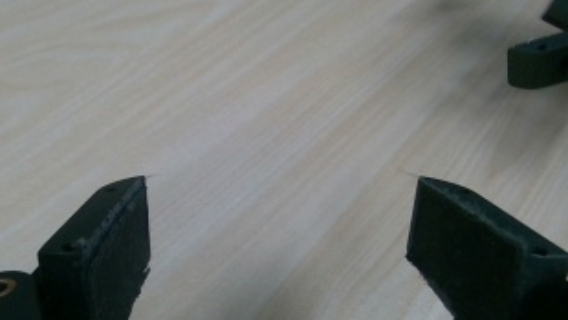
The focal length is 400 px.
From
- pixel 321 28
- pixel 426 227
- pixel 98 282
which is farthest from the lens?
pixel 321 28

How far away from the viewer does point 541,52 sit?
177 millimetres

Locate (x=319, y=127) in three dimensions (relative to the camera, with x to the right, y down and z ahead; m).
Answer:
(0.016, -0.015, 0.189)

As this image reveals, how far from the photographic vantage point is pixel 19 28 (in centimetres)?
18.4

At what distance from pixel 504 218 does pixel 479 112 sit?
15.7 centimetres

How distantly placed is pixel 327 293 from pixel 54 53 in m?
0.162

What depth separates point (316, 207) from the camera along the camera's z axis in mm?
163

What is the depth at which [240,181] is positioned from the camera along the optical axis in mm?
161

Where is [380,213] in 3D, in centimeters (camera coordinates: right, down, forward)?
(3.9, 2.2, 16.8)

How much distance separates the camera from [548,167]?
207 millimetres

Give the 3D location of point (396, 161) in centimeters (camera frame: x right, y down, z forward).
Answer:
(5.1, 0.1, 18.7)

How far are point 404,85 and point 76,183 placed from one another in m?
0.169

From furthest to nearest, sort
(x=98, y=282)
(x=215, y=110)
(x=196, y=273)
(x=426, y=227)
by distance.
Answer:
(x=215, y=110), (x=196, y=273), (x=426, y=227), (x=98, y=282)

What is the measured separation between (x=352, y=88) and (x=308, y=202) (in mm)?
76

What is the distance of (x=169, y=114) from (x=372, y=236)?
10.1cm

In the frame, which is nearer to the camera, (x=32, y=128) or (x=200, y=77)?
(x=32, y=128)

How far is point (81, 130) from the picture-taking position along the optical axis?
0.158 meters

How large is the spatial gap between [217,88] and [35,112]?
0.080m

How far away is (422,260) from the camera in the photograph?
9.6 cm

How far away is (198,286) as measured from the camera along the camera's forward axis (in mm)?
133

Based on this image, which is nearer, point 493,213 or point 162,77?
point 493,213

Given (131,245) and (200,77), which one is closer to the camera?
(131,245)

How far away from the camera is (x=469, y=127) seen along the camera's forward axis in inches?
8.34
